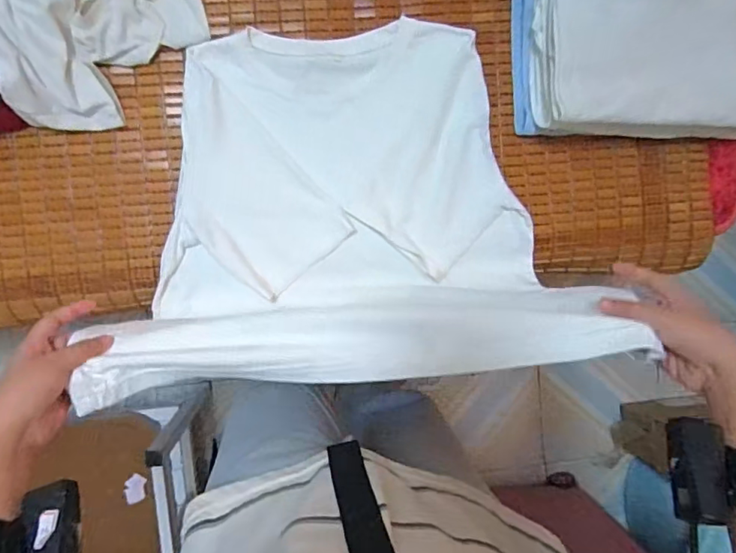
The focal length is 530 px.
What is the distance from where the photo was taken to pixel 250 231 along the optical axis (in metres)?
0.70

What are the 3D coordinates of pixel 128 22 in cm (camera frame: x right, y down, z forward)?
(-30.2, -32.0, 63.8)

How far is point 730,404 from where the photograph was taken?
43.1 cm

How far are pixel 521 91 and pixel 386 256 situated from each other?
290 mm

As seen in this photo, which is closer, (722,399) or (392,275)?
(722,399)

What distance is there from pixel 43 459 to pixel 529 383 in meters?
1.05

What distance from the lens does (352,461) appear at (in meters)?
0.49

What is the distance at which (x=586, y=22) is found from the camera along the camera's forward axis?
60.7cm

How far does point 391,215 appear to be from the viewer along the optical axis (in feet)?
2.31

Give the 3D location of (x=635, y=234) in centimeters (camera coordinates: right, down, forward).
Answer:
(38.7, -6.2, 77.2)

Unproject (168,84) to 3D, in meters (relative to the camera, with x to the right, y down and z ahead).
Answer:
(-0.263, -0.254, 0.674)

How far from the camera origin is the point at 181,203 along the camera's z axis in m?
0.67

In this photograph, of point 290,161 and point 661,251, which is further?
point 661,251

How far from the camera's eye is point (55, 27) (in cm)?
60.2

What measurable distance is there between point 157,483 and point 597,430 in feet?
3.67

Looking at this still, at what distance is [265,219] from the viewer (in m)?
0.70

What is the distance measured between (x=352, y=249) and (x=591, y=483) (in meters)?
1.14

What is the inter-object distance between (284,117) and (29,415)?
1.444 ft

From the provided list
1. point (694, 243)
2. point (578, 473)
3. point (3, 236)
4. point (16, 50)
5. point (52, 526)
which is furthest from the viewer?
point (578, 473)

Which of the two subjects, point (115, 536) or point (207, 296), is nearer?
point (207, 296)

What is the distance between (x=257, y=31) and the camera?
67.6 centimetres

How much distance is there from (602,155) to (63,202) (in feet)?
2.40

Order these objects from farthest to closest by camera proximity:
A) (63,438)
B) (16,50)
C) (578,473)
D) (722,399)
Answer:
(578,473)
(63,438)
(16,50)
(722,399)
